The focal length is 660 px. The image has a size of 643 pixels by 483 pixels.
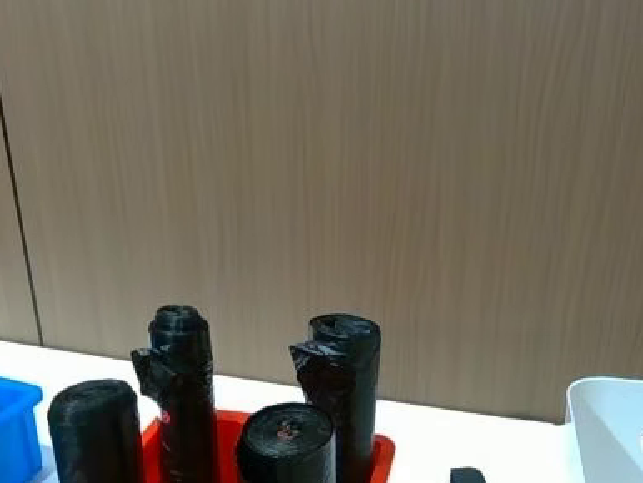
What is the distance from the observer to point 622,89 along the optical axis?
509mm

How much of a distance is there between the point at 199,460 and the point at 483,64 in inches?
14.64

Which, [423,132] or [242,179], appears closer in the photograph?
[423,132]

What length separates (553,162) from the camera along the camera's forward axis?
0.537 m

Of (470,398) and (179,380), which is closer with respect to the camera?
(179,380)

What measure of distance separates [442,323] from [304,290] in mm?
134

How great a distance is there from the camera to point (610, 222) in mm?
537

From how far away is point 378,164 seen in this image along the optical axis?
578 millimetres

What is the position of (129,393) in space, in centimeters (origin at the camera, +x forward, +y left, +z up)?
(33.0, 9.9, -7.9)

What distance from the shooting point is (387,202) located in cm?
58.5

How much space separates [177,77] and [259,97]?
81 millimetres

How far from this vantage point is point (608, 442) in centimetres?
44.6

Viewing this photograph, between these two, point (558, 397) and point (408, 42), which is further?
point (558, 397)

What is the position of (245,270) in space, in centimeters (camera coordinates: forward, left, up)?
(64.4, 7.5, -2.9)

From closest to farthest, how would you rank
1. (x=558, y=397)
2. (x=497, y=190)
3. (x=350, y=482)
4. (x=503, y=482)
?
(x=350, y=482) < (x=503, y=482) < (x=497, y=190) < (x=558, y=397)

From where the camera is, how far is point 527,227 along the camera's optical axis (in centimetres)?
55.7

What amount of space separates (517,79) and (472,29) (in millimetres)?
52

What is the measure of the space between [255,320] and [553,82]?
346 millimetres

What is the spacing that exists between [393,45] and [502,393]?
325mm

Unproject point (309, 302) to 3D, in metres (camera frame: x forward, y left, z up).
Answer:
(0.635, 0.012, -0.060)

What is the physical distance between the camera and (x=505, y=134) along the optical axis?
54.1 cm

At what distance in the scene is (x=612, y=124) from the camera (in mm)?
517

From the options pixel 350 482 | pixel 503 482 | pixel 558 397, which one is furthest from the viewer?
pixel 558 397
